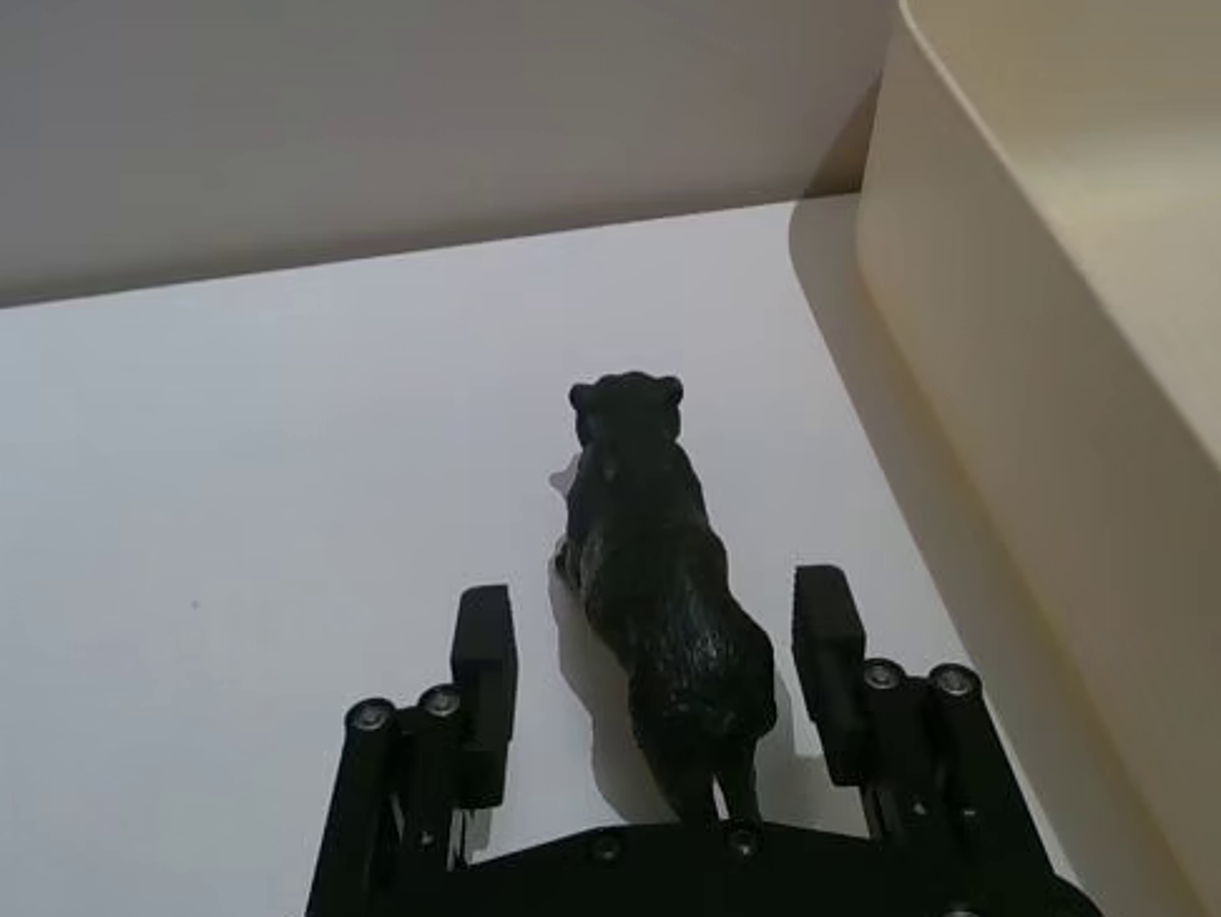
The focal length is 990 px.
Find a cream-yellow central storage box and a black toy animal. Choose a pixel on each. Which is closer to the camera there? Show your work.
Cream-yellow central storage box: pixel (1136, 204), depth ≈ 27.5 cm
Black toy animal: pixel (639, 556), depth ≈ 17.1 cm
Comparison: 17.1 < 27.5
Answer: black toy animal
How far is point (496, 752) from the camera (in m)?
0.151
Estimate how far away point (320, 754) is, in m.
0.180
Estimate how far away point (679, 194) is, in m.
0.261
